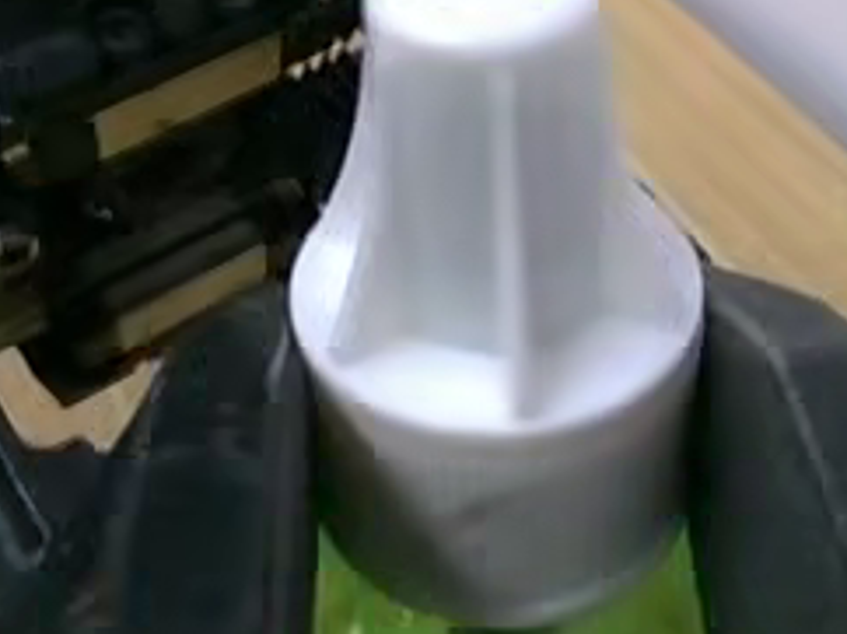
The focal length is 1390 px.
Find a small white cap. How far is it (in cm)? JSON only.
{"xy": [495, 299], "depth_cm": 7.8}
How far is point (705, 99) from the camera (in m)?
0.389
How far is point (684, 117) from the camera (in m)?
0.386
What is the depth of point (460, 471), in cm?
8.0
